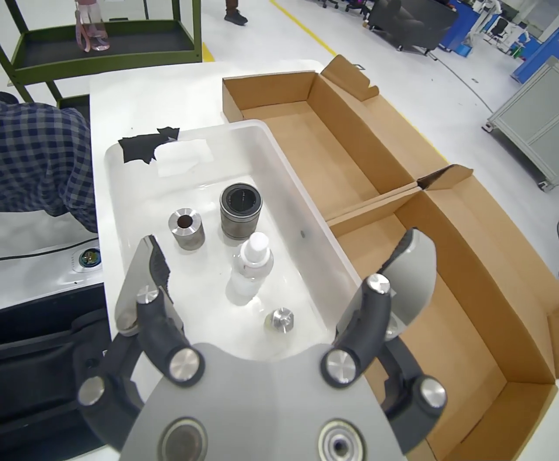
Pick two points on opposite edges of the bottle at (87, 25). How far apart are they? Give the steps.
Real size ≈ 9.7 cm
Endpoints: (76, 25), (103, 25)
Apparent size = 103 − 76 = 27 px
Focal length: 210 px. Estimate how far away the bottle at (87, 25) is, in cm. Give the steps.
Distance from the camera = focal length × real size ÷ apparent size = 210 × 9.7 ÷ 27 = 75.4 cm
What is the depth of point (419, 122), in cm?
183.4
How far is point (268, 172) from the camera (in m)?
0.30
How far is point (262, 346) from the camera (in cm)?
24.6
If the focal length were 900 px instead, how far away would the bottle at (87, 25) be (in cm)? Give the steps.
Distance from the camera = focal length × real size ÷ apparent size = 900 × 9.7 ÷ 27 = 323.3 cm
